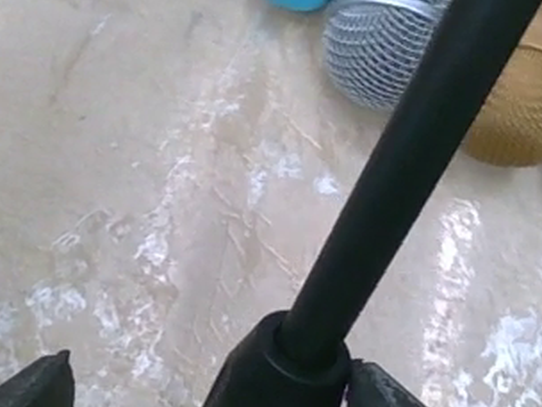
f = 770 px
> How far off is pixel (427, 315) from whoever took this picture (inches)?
11.5
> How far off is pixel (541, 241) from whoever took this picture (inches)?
12.0
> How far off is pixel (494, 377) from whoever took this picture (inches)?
11.3
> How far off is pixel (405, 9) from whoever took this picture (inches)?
10.7
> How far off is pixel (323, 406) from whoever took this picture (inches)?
5.2
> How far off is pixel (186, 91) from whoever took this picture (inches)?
12.2
